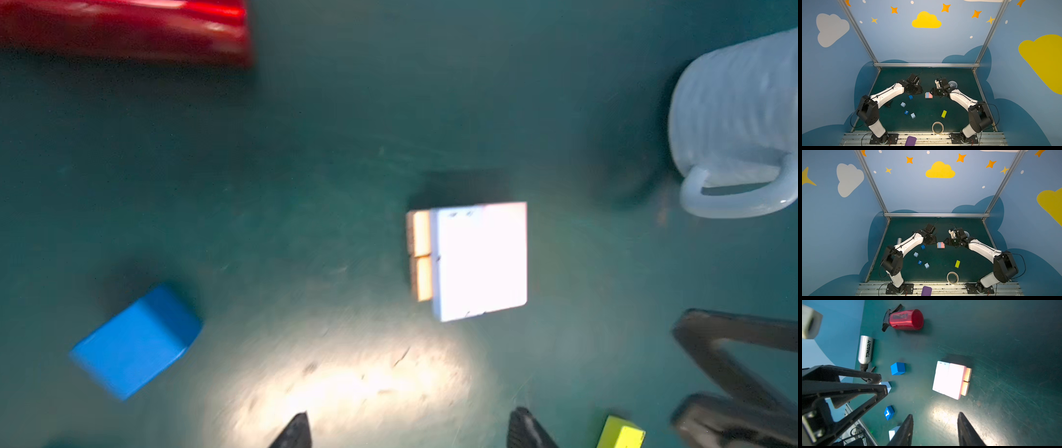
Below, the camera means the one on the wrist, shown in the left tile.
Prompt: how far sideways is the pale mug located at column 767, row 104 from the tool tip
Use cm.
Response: 23 cm to the right.

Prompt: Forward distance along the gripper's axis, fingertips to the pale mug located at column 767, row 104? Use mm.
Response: The pale mug located at column 767, row 104: 159 mm.

